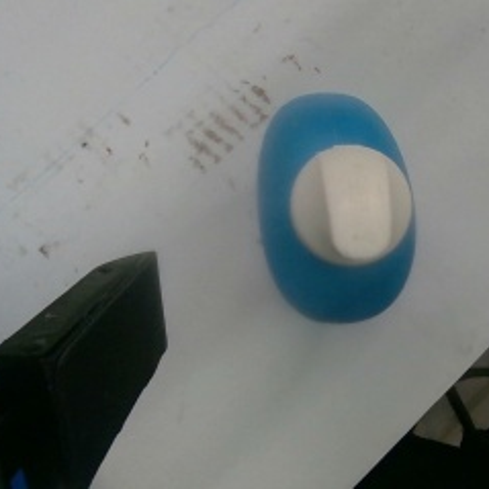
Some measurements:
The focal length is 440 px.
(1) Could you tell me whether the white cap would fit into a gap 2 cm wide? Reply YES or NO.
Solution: NO
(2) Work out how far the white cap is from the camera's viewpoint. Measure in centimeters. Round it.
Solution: Approximately 11 cm
